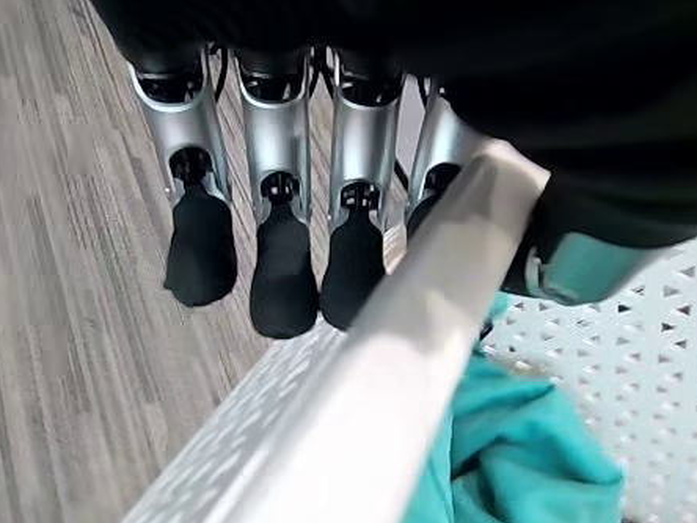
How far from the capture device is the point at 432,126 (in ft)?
0.36

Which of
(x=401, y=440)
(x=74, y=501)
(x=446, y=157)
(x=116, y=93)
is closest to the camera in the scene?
(x=401, y=440)

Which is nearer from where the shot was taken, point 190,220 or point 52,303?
point 190,220

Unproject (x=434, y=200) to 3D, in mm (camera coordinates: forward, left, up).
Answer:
(115, -20, 14)

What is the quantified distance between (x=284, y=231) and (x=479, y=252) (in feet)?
0.19

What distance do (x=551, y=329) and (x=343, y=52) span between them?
0.571 feet

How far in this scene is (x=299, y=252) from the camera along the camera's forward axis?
12.5 centimetres

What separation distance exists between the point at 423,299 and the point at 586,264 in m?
0.04

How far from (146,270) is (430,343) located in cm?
95.1

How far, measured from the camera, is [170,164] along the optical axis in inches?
4.59

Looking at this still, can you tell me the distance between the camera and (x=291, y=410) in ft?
0.20

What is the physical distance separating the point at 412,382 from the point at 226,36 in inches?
2.28

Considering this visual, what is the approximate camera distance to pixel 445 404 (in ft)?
0.22

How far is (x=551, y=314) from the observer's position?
224 mm

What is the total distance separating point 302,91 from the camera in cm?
11.4

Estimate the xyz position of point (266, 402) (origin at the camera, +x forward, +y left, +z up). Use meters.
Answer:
(0.138, 0.024, -0.040)

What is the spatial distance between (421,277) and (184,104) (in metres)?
0.07

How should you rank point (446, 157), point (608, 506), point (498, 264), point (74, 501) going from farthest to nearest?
1. point (74, 501)
2. point (608, 506)
3. point (446, 157)
4. point (498, 264)

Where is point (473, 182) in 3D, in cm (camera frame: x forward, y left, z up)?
(9.7, -2.4, 1.5)

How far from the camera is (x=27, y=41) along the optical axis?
1056mm

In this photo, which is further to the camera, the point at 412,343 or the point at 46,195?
the point at 46,195

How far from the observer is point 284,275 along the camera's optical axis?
11.7 cm
